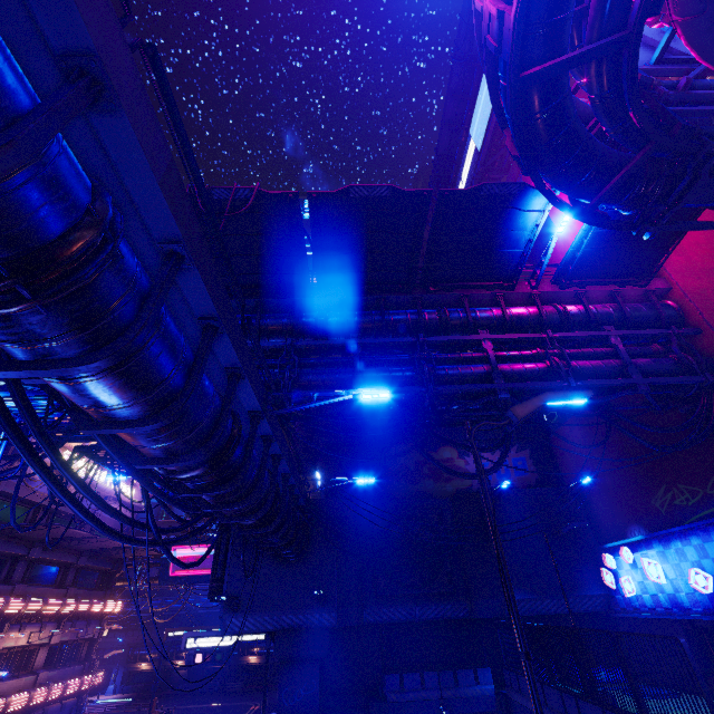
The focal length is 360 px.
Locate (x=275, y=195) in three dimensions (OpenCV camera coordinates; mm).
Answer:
(-2652, -5214, 11547)

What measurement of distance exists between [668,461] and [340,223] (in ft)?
56.8

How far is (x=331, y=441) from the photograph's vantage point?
25.5 metres

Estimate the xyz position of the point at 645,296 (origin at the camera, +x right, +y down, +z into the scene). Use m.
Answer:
(12.65, -2.67, 15.66)

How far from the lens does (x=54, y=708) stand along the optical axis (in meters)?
24.6

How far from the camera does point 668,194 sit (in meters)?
9.89

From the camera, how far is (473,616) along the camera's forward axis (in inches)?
768

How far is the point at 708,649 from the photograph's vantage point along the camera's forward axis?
14805 mm

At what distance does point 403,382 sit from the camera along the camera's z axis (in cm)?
1291

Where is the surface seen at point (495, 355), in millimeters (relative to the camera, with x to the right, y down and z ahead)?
(5635, -68, 14484)

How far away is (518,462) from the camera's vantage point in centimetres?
2498

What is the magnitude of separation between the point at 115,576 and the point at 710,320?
44.1 metres

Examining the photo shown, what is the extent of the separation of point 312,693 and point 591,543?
16475mm

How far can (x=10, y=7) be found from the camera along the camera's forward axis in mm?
2945

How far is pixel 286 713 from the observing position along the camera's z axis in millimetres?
16703

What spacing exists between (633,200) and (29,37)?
500 inches

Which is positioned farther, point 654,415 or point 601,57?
point 654,415

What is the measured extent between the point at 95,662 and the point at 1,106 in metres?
41.1

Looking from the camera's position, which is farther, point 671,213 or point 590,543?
point 590,543

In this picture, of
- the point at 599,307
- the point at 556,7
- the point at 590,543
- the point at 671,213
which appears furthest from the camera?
the point at 590,543

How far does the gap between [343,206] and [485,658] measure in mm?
21570

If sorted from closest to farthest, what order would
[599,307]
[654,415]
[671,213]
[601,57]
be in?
[601,57] < [671,213] < [599,307] < [654,415]
